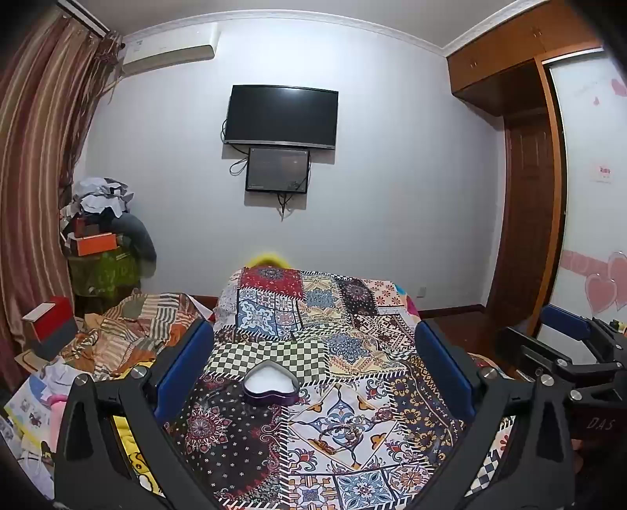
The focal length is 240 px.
am i right that the purple heart-shaped box at <269, 386> is further from camera than the rumpled striped blanket at <133, 333>
Format: JSON
Answer:
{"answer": false}
How far back from the lens is the patchwork bedspread at <352, 313>? Report lengths in centimeters. Format: JSON
Answer:
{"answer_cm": 83.5}
How far does the camera sit from pixel <201, 435>? Report lengths in centimeters. Format: JSON
Answer:
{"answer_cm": 26.2}
From where this photo was taken, how far away is the television at <281, 117>? Report lengths in centimeters. Format: JSON
Answer:
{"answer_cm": 138.1}
Is pixel <364, 259> less than 400 cm from the camera? Format: JSON
Answer:
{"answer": true}
Farther one, pixel <155, 331> or pixel <306, 219>? Format: JSON
Answer:
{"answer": "pixel <306, 219>"}
Can you tell if pixel <296, 374> is more than 80 cm away from the camera? Format: JSON
Answer:
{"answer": false}
How far away from the viewer does pixel <156, 212> sit? Report lengths in centimeters. Format: JSON
Answer:
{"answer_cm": 143.6}
